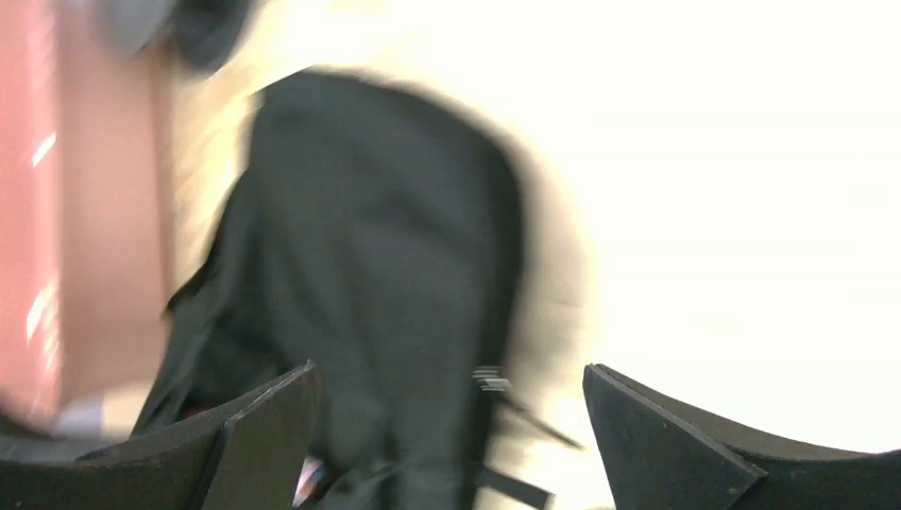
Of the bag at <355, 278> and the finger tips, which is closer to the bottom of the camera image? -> the finger tips
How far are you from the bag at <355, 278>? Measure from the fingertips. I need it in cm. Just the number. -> 16.0
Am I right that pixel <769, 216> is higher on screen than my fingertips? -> yes
